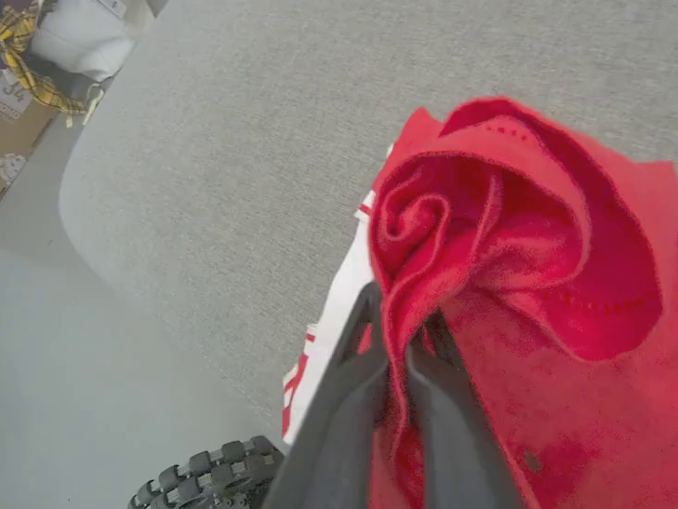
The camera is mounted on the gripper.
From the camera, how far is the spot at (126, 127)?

~43.3 centimeters

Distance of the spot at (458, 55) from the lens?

~24.8 centimeters

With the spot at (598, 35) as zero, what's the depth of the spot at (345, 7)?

~10.6 centimeters

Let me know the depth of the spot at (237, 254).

~30.3 centimeters

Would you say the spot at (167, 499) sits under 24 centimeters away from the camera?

no

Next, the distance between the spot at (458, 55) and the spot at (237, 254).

~17.9 centimeters

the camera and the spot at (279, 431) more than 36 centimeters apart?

no

